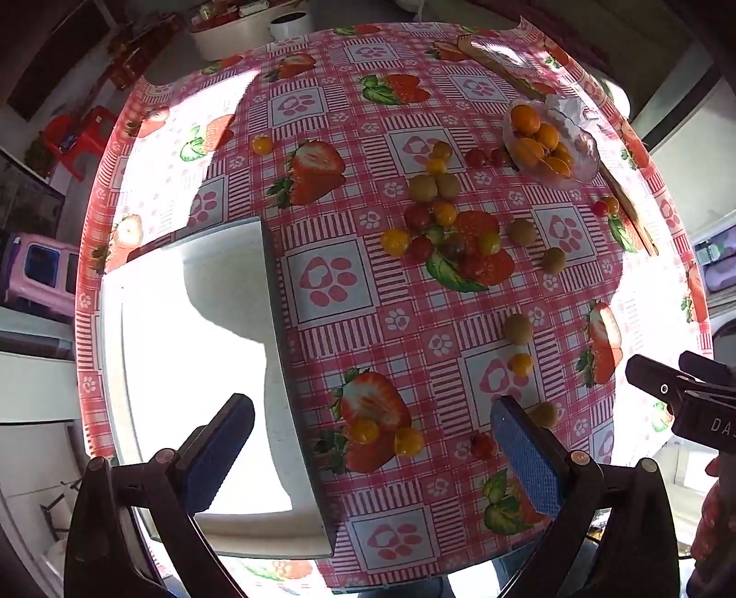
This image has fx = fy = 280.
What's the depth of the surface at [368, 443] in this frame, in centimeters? 20.0
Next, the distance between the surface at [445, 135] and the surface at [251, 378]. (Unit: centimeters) 32.0
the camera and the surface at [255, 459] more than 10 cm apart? yes
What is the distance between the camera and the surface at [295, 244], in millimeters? 245
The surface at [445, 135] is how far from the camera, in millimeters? 268
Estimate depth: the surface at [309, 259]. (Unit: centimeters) 24.1
